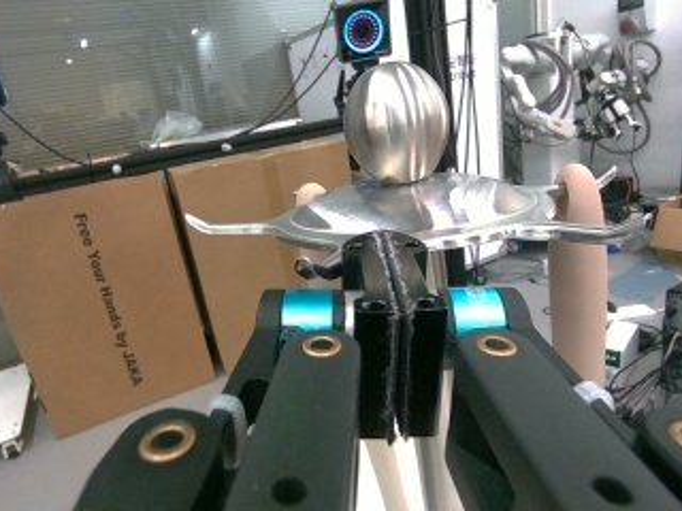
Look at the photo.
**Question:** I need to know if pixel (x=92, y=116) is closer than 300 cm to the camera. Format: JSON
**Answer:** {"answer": true}

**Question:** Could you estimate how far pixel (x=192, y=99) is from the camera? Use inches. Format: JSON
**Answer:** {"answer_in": 95.0}

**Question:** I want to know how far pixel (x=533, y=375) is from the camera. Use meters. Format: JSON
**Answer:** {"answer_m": 0.064}

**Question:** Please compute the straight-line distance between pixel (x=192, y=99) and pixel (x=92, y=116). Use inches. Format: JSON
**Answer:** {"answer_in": 19.4}

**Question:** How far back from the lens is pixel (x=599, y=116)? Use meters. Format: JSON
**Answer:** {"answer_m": 2.635}

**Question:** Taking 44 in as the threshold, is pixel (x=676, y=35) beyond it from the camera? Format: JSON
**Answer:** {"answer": true}

